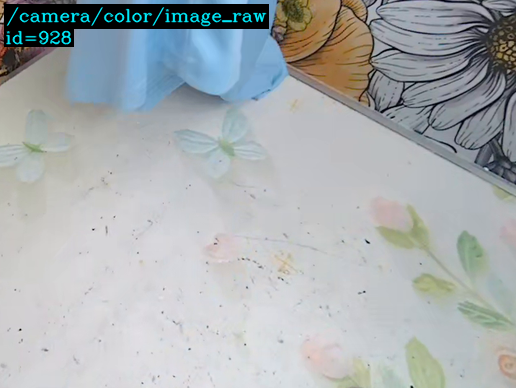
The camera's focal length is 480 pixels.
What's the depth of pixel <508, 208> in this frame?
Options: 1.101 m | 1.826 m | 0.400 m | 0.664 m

0.664 m

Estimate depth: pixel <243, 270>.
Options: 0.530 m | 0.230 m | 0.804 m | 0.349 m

0.530 m

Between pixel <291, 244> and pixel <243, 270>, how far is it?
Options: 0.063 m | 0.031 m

0.063 m

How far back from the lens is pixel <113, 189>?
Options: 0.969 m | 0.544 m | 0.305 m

0.544 m

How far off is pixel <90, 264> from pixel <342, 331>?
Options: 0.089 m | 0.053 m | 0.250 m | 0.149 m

0.250 m

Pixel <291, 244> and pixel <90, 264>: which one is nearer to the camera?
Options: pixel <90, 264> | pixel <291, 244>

pixel <90, 264>

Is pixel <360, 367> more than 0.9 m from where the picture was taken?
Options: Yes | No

No

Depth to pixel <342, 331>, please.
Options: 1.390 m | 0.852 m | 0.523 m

0.523 m

